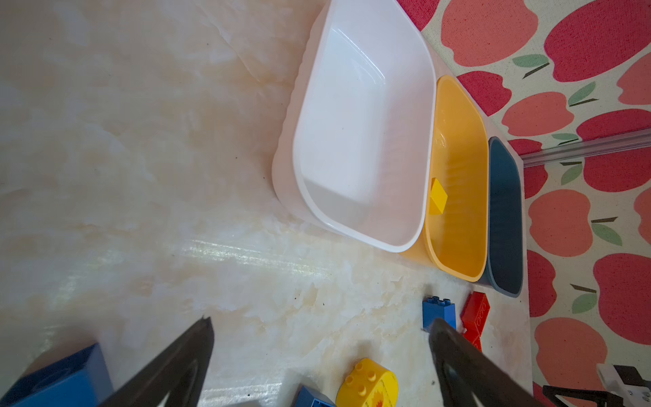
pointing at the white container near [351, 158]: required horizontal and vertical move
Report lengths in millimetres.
Right by 39 mm; up by 6 mm.
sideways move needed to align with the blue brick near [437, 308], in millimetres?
Right by 165 mm.
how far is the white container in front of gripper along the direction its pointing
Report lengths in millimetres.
202 mm.
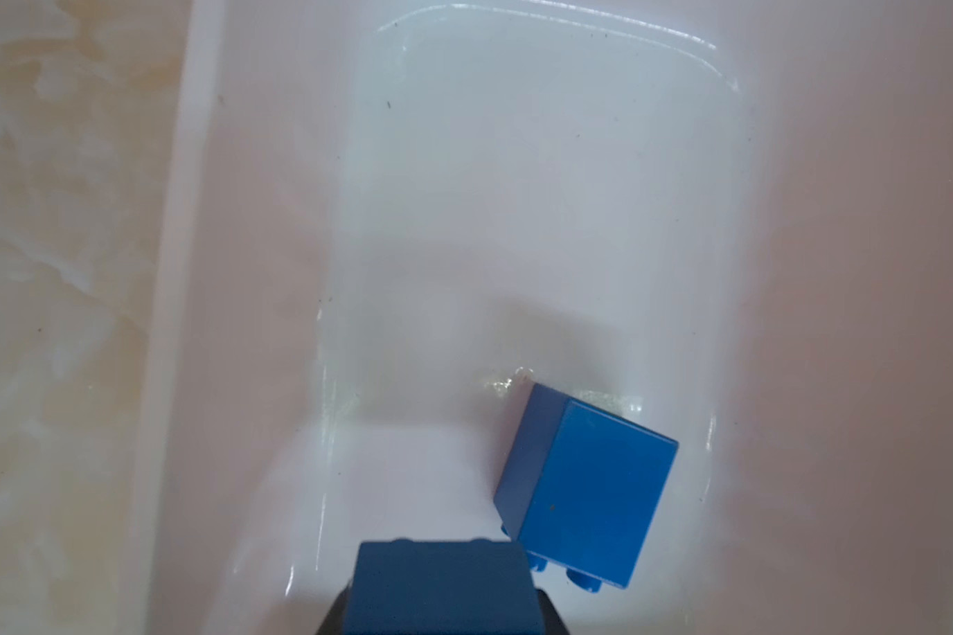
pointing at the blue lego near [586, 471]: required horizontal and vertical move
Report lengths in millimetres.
Right by 38 mm; up by 8 mm.
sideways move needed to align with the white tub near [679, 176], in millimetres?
Right by 78 mm.
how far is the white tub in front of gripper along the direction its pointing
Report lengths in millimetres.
93 mm.
